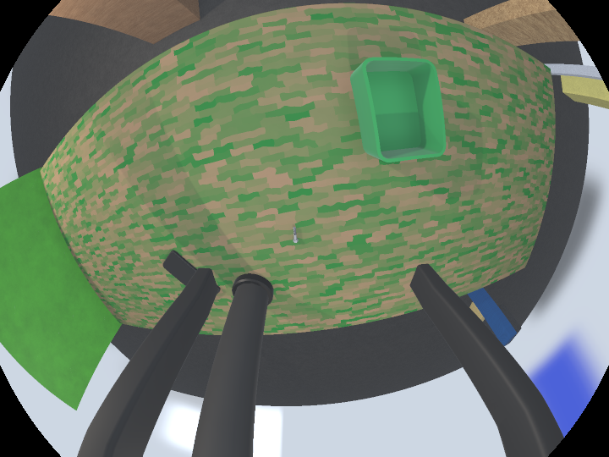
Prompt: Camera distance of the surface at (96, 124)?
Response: 0.244 m

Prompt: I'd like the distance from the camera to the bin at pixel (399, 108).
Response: 0.264 m

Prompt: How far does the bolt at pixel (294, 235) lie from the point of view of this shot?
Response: 0.363 m

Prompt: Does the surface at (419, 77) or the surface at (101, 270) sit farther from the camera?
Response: the surface at (101, 270)

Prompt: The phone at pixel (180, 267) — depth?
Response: 0.397 m

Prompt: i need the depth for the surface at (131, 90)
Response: 0.228 m

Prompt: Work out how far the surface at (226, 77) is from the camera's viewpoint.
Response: 0.243 m

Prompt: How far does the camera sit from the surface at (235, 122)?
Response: 0.278 m

